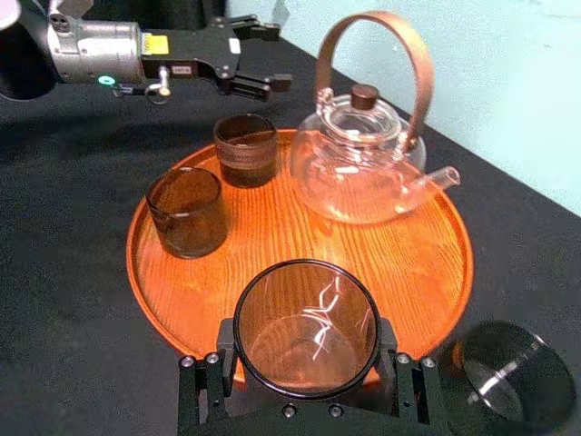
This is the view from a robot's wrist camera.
What's the camera's distance to the tray at pixel (418, 263)? Roughly is fine.
Answer: Approximately 34cm.
Estimate depth: pixel (448, 306). Roughly is fine.
Answer: It's about 31cm away.
Which has the larger distance to the camera, pixel (217, 305) or pixel (538, 154)?
Answer: Pixel (538, 154) is further.
I'm wondering how far the tray at pixel (418, 263) is from pixel (538, 154). Roughly is fine.
Answer: It comes to 23cm.
Is the gap between the camera and pixel (407, 376) smaller than 9cm? Return a boolean.
Answer: false
